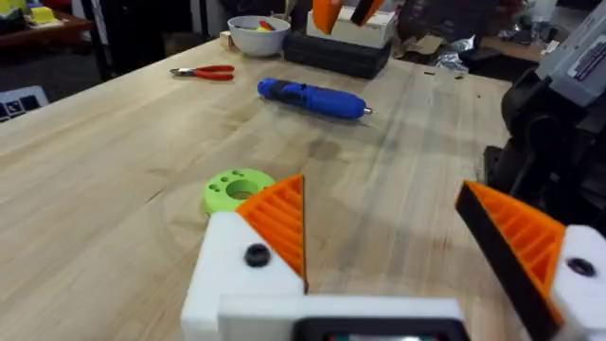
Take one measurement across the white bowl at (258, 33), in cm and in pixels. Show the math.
Real span ≈ 12.8 cm
Edge pixels: (231, 35), (285, 35)
Apparent span = 285 - 231 = 54 px
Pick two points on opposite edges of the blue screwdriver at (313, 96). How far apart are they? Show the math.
Real span ≈ 4.3 cm
Edge pixels: (311, 111), (316, 86)
Apparent span = √((316 - 311)² + (111 - 86)²) = 25 px
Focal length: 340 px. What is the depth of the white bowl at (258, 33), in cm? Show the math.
Distance from the camera = focal length · real span / apparent span = 340 · 12.8 / 54 = 80.6 cm
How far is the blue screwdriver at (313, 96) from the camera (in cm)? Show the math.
Distance from the camera = focal length · real span / apparent span = 340 · 4.3 / 25 = 58.5 cm
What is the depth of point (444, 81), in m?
0.820
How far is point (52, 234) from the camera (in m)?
0.359
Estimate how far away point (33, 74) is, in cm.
280.1
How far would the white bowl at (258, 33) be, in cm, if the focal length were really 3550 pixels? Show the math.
Distance from the camera = focal length · real span / apparent span = 3550 · 12.8 / 54 = 841.5 cm
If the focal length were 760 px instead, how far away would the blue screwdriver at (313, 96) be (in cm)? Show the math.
Distance from the camera = focal length · real span / apparent span = 760 · 4.3 / 25 = 130.7 cm
